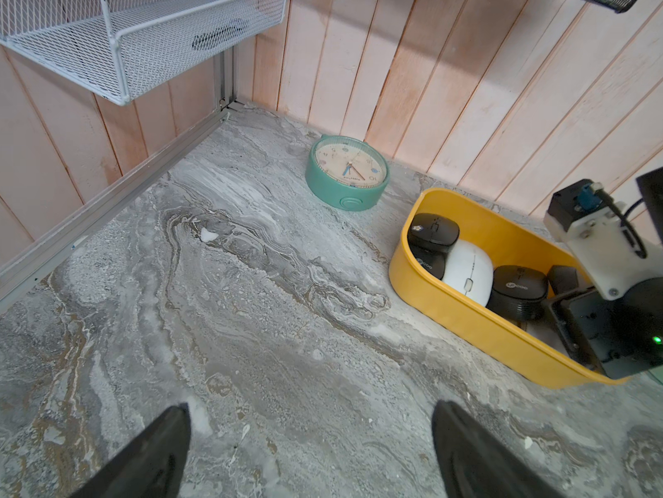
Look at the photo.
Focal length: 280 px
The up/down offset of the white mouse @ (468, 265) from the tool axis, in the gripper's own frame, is 6 centimetres down.
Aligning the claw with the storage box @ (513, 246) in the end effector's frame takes 26 centimetres right and 7 centimetres down.
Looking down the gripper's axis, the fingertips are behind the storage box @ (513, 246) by 27 centimetres.
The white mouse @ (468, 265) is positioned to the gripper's right.
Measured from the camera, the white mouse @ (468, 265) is 31 centimetres away.
